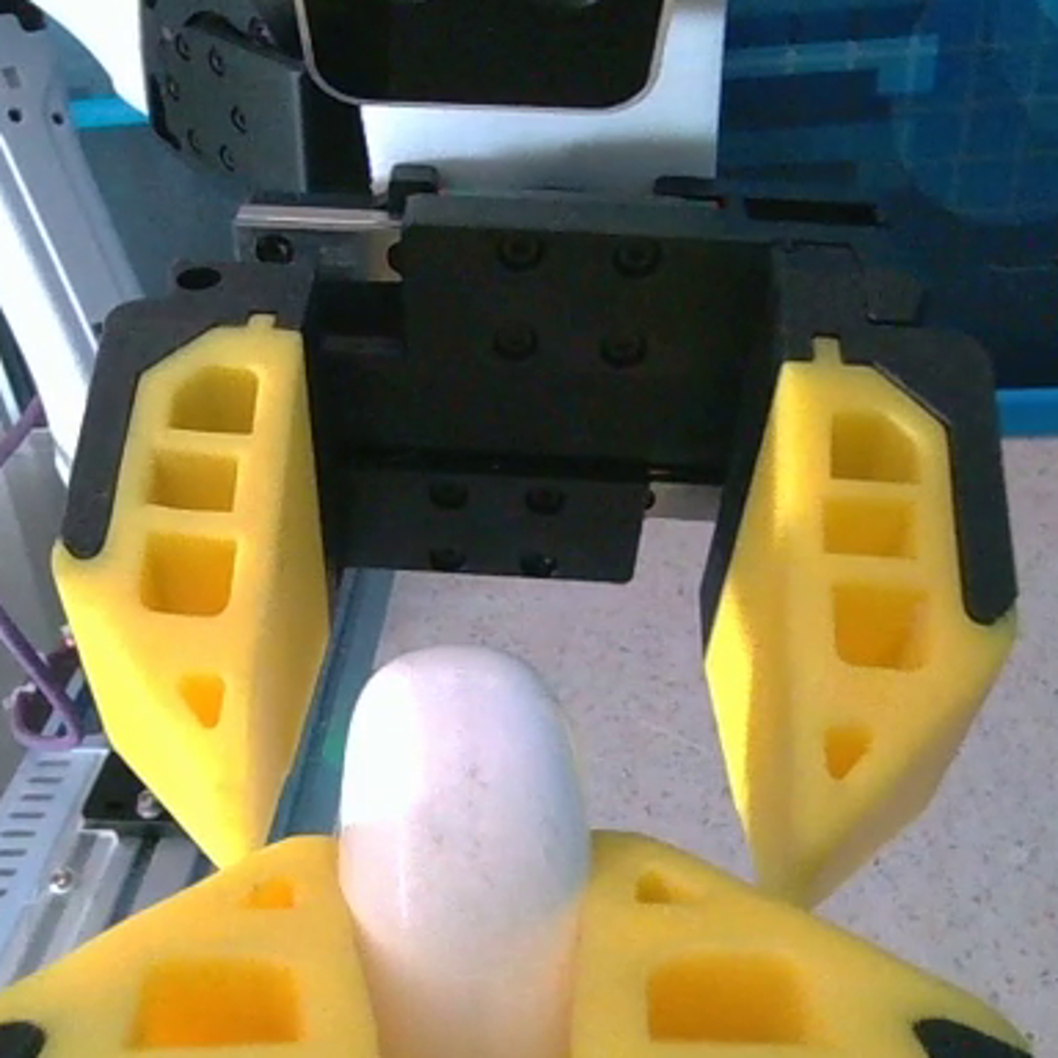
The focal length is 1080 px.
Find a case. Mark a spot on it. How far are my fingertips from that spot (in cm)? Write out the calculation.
Where the fingertips would meet: at (474, 902), depth ≈ 9.3 cm
Case: at (455, 822), depth ≈ 7.8 cm
Forward = object depth - fingertip depth = 7.8 - 9.3 = -1.5 cm
Right of the fingertips ≈ -0.2 cm
Down from the fingertips ≈ -1.1 cm
Total distance = √(forward² + right² + down²) = √((-1.5)² + (-0.2)² + (-1.1)²) = 1.9 cm
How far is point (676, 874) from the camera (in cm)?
8.2
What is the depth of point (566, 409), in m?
0.166
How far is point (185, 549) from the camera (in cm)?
12.5
